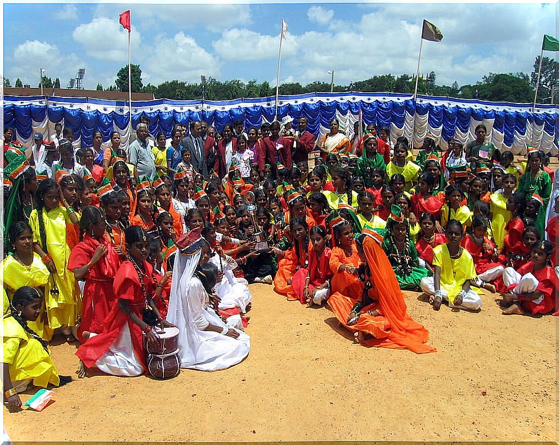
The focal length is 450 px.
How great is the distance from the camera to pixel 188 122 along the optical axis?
1997 centimetres

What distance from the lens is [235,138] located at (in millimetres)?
10359

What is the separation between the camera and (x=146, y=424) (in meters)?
3.30

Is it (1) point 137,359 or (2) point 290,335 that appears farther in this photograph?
(2) point 290,335

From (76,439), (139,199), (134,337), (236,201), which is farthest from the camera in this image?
(236,201)

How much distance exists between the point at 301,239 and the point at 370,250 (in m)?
1.78

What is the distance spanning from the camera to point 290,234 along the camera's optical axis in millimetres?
6605

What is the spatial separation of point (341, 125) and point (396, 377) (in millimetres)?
19418

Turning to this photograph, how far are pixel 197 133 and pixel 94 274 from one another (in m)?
6.19

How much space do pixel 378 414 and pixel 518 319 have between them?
275 centimetres

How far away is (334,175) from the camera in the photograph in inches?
281

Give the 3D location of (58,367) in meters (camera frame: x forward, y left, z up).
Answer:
(4.19, 2.05, -1.35)

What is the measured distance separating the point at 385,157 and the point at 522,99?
46.1 metres

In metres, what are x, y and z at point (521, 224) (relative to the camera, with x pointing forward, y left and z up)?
(6.43, -3.44, -0.03)

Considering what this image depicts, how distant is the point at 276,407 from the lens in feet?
11.7

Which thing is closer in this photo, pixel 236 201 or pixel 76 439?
pixel 76 439

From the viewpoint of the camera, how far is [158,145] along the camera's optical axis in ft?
32.4

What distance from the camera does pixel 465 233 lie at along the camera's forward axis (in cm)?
661

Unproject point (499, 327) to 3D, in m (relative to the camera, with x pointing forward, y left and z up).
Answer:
(5.08, -2.47, -1.18)

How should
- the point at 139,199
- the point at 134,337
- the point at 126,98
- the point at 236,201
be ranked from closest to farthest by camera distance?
the point at 134,337 → the point at 139,199 → the point at 236,201 → the point at 126,98

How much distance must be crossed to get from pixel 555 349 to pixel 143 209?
493 centimetres

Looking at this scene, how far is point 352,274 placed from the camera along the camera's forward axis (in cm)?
512
